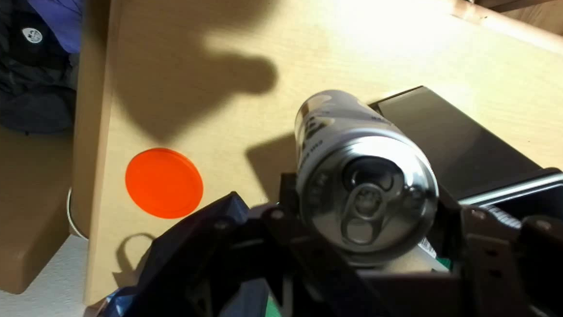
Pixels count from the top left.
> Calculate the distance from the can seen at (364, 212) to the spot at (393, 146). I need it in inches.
around 1.1 in
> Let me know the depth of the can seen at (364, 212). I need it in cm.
around 14.4 cm
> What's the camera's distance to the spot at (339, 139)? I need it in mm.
around 139 mm
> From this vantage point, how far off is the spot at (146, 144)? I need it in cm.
around 68.0 cm
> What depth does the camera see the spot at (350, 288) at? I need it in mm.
around 81 mm
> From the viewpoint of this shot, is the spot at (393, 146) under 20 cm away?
yep
